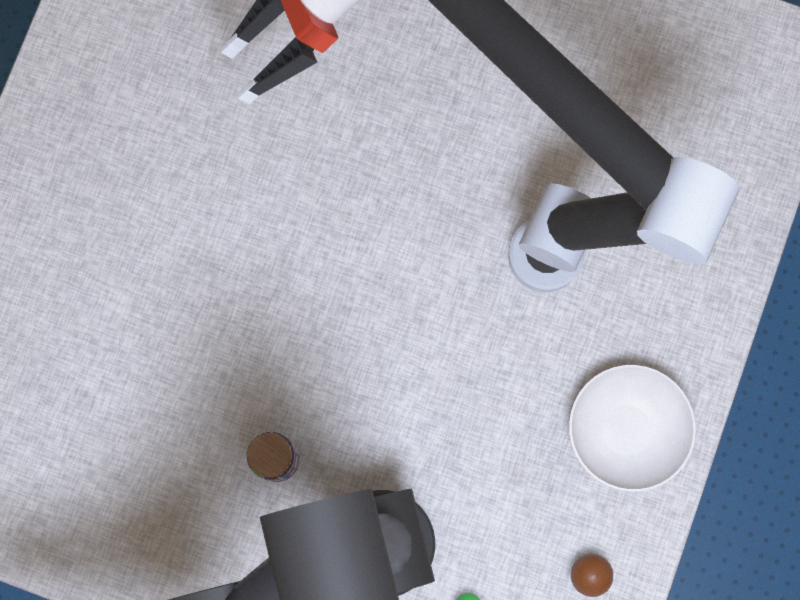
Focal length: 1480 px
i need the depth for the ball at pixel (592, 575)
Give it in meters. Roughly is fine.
1.9
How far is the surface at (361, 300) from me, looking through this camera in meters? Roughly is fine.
2.0
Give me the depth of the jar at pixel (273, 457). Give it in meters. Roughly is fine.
1.9
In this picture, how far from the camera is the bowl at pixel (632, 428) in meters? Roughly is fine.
2.0
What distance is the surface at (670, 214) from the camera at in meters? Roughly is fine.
1.5
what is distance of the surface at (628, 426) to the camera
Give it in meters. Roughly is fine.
2.0
